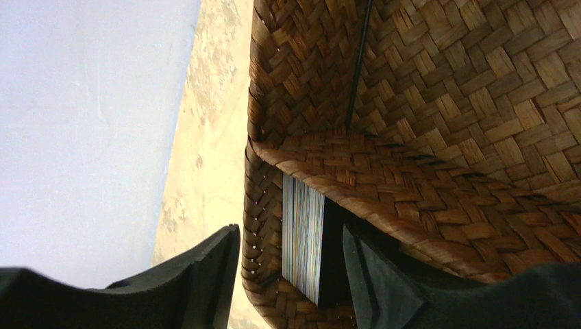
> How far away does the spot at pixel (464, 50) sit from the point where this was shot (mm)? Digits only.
133
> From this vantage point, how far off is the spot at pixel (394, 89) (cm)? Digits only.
16.0
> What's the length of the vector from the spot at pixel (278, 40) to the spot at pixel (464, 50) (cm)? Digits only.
8.4
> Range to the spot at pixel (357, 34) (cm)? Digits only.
15.9
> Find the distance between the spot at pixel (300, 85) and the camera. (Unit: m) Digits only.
0.139
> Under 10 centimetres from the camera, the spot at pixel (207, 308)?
yes
